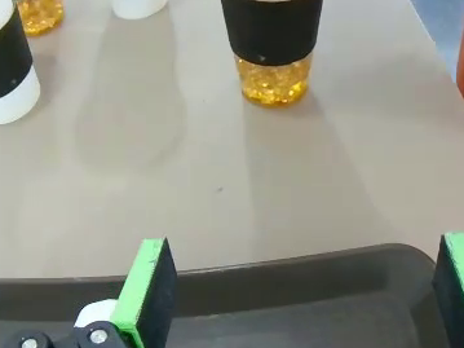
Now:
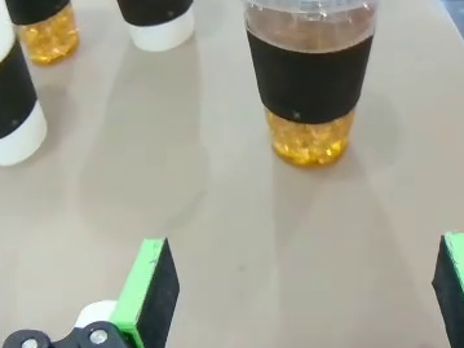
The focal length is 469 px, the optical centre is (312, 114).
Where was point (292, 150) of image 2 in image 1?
[259, 92]
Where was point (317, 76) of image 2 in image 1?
[278, 24]
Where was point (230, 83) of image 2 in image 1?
[203, 43]
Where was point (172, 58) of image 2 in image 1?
[150, 25]
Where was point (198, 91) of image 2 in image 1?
[175, 51]
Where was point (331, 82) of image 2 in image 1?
[290, 28]
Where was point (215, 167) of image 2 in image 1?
[192, 113]
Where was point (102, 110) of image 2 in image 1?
[89, 72]
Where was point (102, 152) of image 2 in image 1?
[92, 106]
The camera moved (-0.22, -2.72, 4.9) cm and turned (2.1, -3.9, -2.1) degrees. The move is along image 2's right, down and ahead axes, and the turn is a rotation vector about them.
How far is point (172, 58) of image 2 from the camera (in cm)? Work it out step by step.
In image 1: (150, 25)
Lens distortion: too large to triangulate
Estimated depth ~ 40.3 cm
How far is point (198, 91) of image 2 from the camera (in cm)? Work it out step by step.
In image 1: (175, 51)
Lens distortion: too large to triangulate
Estimated depth ~ 37.3 cm
